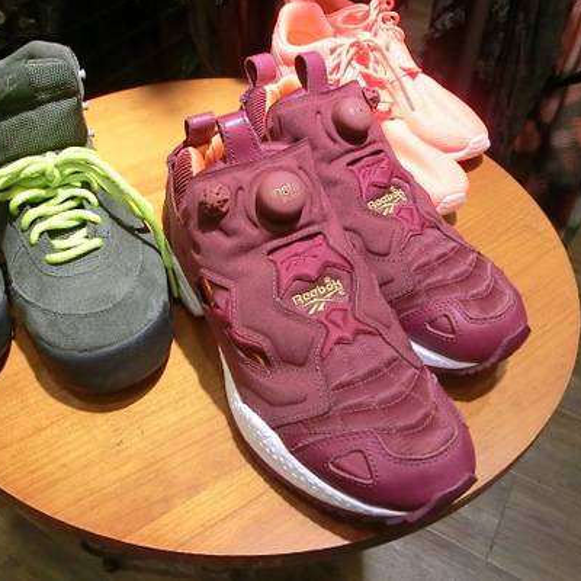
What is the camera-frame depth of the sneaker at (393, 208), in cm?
46.2
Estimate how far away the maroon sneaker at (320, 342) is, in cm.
39.0
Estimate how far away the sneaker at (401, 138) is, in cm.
59.8
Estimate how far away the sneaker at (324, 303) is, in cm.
39.0
